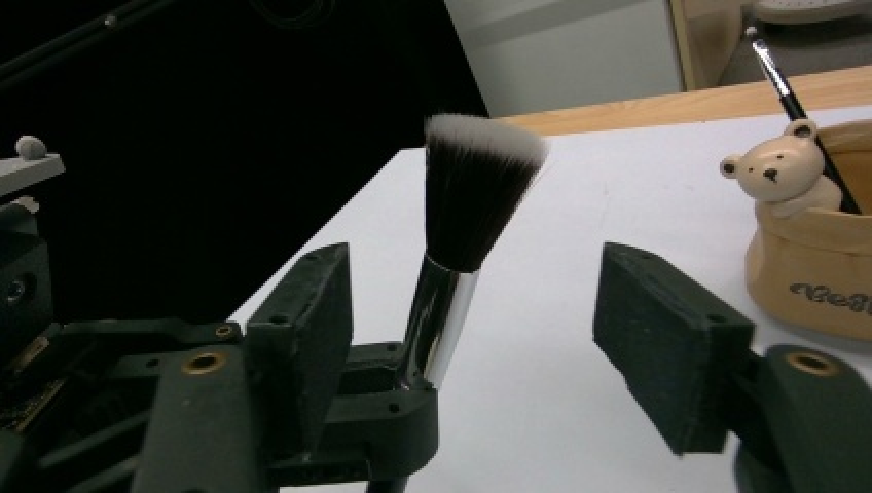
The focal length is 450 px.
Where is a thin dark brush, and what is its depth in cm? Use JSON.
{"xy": [486, 155], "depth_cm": 8.6}
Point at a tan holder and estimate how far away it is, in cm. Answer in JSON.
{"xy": [809, 249], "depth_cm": 18.5}
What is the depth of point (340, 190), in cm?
151.5
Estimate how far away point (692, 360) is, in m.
0.07
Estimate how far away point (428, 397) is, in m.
0.11
